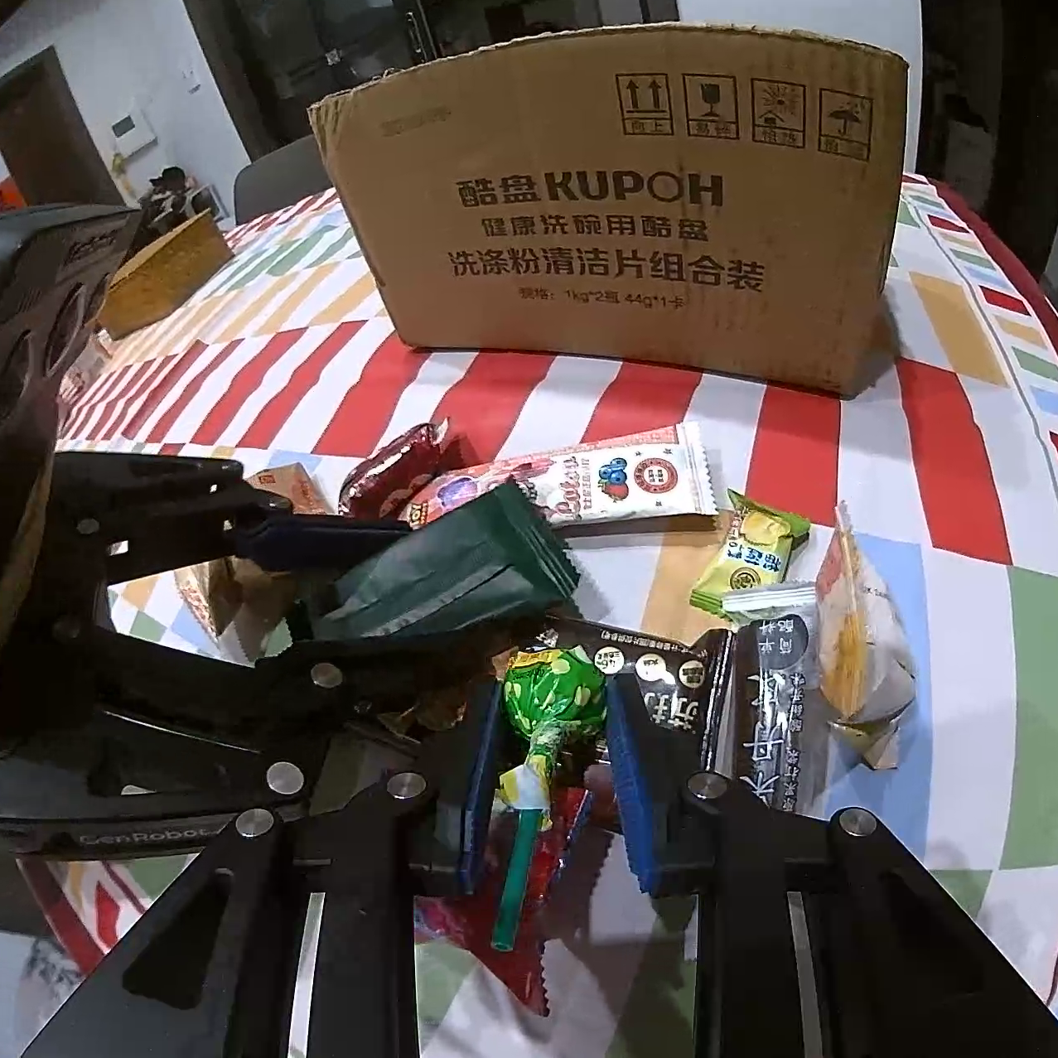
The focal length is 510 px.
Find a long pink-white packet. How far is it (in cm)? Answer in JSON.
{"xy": [613, 477], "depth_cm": 16.9}
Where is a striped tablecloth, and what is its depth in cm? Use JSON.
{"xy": [960, 444], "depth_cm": 16.7}
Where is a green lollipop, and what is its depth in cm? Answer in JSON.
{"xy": [550, 702], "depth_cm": 10.9}
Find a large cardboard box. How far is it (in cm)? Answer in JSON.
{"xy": [629, 229], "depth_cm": 16.0}
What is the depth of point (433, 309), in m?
0.228
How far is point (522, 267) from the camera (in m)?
0.191
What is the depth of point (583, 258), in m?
0.178
